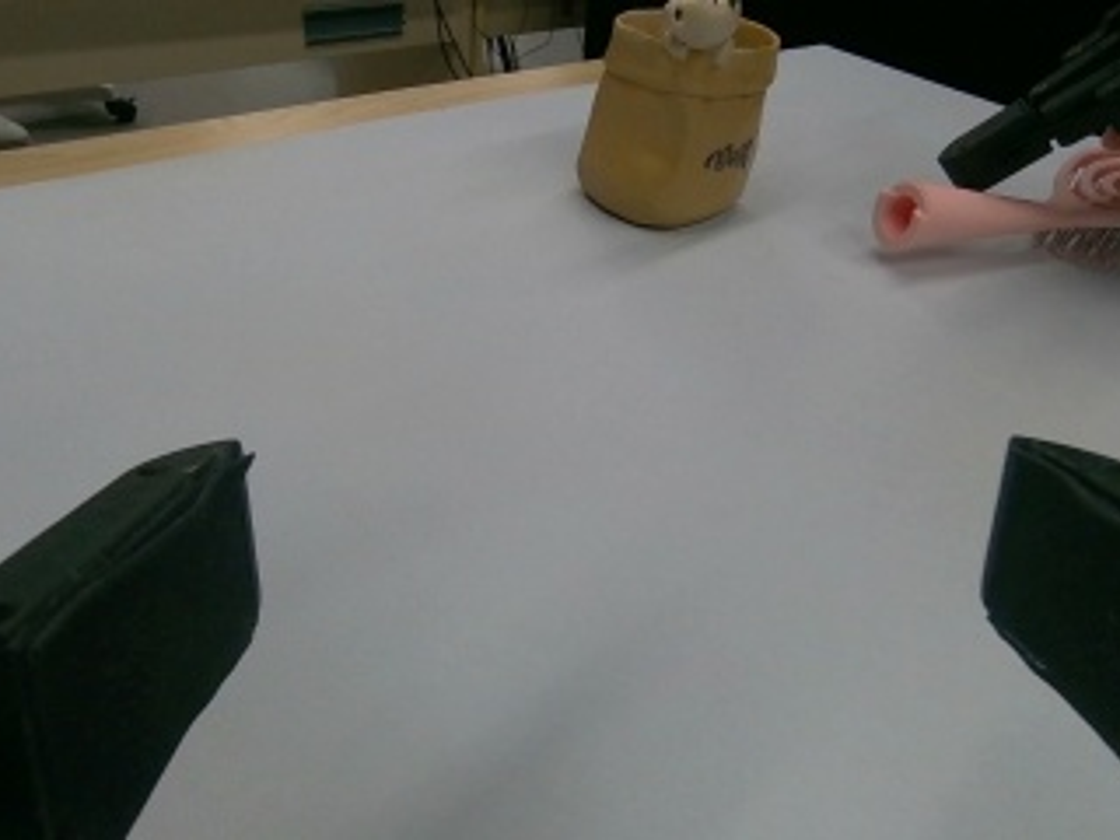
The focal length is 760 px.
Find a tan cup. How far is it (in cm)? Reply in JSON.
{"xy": [677, 110], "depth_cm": 31.5}
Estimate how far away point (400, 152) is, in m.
0.392
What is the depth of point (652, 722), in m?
0.166
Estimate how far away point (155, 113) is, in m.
1.924
